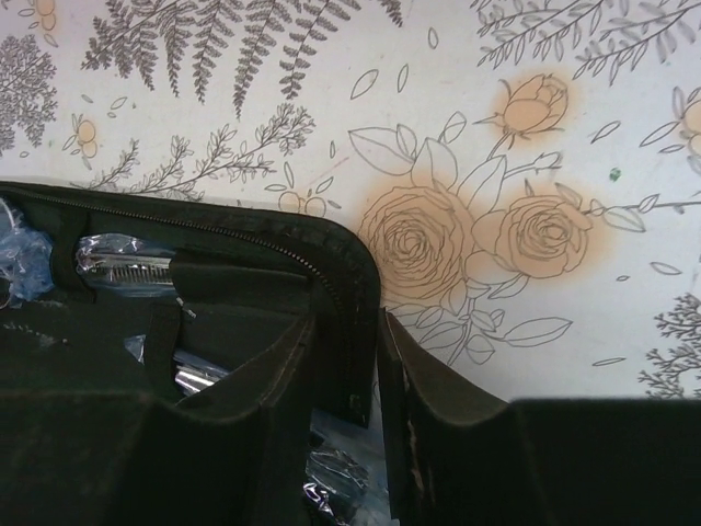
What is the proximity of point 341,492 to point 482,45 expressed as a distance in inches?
6.29

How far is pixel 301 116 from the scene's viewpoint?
0.510ft

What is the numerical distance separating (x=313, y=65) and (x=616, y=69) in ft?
0.31

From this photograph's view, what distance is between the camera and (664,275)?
0.12 m

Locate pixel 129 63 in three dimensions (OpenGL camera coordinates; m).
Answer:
(-0.092, 0.085, -0.178)

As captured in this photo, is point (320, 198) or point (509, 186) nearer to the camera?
point (509, 186)

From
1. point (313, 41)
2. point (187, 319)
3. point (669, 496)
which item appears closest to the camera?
point (669, 496)

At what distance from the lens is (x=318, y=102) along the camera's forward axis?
153 mm

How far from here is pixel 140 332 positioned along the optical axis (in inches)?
7.16

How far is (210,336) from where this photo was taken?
0.17 m

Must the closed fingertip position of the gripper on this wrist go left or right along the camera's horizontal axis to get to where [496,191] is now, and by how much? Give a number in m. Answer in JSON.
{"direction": "right", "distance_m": 0.048}

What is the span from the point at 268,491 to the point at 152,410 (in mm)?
38

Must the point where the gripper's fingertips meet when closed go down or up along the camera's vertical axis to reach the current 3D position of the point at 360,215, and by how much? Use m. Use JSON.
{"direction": "up", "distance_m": 0.038}

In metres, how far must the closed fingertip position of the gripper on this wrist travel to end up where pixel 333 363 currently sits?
0.01

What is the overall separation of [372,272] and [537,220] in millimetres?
55

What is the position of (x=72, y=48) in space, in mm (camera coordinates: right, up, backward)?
(-122, 96, -187)

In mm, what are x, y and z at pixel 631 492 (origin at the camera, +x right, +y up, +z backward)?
(20, -16, -30)

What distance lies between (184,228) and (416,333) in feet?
0.32

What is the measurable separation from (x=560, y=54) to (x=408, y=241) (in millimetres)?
73

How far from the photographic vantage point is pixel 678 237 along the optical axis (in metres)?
0.12

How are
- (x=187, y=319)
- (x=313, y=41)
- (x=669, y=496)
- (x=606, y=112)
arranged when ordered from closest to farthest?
(x=669, y=496) < (x=606, y=112) < (x=313, y=41) < (x=187, y=319)

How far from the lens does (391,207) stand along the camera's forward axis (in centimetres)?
14.8

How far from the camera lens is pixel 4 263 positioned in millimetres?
192

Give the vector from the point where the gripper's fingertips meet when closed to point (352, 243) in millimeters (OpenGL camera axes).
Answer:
(2, 27, -1)

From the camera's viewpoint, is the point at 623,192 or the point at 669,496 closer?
the point at 669,496

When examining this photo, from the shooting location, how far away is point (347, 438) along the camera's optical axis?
15.6cm

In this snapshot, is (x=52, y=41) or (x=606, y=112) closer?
(x=606, y=112)
